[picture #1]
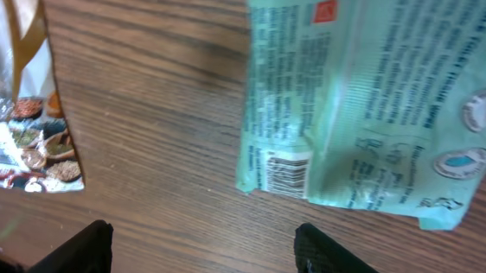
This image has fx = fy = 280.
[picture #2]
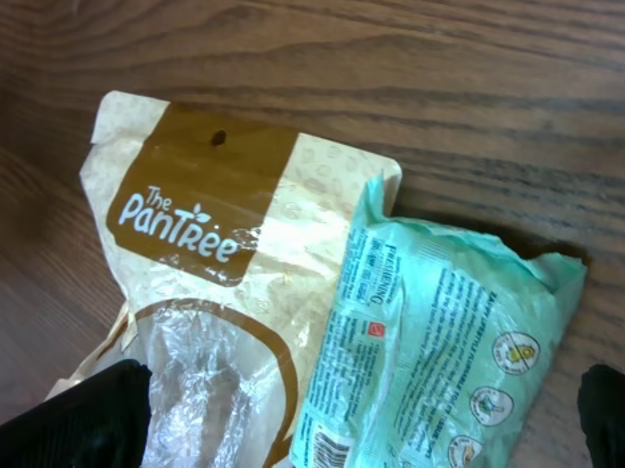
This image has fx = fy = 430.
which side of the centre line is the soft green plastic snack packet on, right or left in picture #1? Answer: right
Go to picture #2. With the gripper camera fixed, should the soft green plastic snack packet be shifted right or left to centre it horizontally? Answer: left
